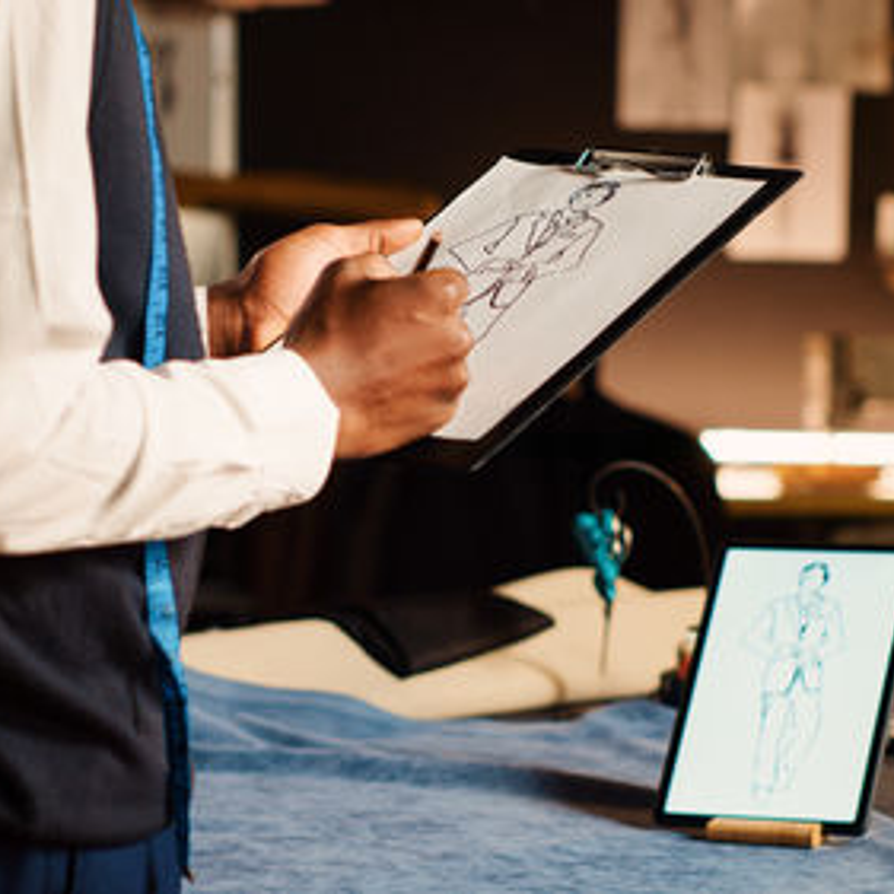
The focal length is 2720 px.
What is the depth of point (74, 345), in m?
1.451
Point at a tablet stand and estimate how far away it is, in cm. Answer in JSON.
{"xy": [765, 831], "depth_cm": 205.4}
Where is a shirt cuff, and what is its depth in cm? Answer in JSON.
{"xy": [291, 427], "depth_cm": 153.2}
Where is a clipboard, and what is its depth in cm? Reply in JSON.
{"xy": [574, 268], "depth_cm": 182.5}
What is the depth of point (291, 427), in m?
1.532
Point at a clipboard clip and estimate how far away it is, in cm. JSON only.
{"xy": [644, 163], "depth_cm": 184.4}
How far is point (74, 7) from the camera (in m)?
1.457
